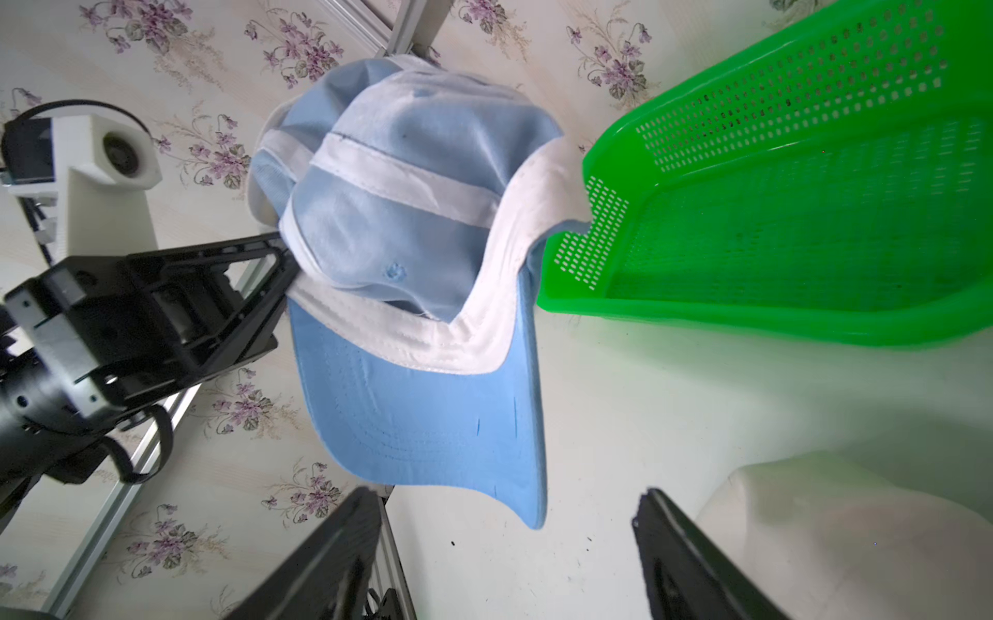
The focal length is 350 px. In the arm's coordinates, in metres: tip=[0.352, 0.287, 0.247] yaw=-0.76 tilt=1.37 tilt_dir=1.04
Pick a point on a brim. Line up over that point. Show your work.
Brim: pixel (431, 419)
Where the gripper would land: (811, 610)
Offset right in the image ≈ -0.083 m
Offset up in the image ≈ 0.066 m
Image right, in the arm's axes = (cos(yaw), sin(yaw)) = (cos(-0.76), sin(-0.76)) = (0.725, -0.689)
Image up, in the arm's axes = (-sin(yaw), cos(yaw)) = (0.689, 0.725)
Move = offset right × image right + offset up × image up = -0.083 × (0.725, -0.689) + 0.066 × (0.689, 0.725) = (-0.015, 0.105) m
Target = tip + move = (0.352, 0.287) + (-0.015, 0.105) = (0.337, 0.392) m
Length of the move = √((-0.015)² + 0.105²) = 0.106 m
Already lined up (within 0.02 m)? 0.106 ≥ 0.02, so no
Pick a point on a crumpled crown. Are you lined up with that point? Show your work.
Crumpled crown: pixel (414, 215)
Where the gripper would land: (811, 610)
Offset right in the image ≈ -0.001 m
Offset up in the image ≈ 0.093 m
Image right, in the arm's axes = (cos(yaw), sin(yaw)) = (cos(-0.76), sin(-0.76)) = (0.725, -0.689)
Image up, in the arm's axes = (-sin(yaw), cos(yaw)) = (0.689, 0.725)
Move = offset right × image right + offset up × image up = -0.001 × (0.725, -0.689) + 0.093 × (0.689, 0.725) = (0.063, 0.068) m
Target = tip + move = (0.352, 0.287) + (0.063, 0.068) = (0.415, 0.355) m
Length of the move = √(0.063² + 0.068²) = 0.093 m
Lined up (within 0.02 m)? 0.093 ≥ 0.02, so no
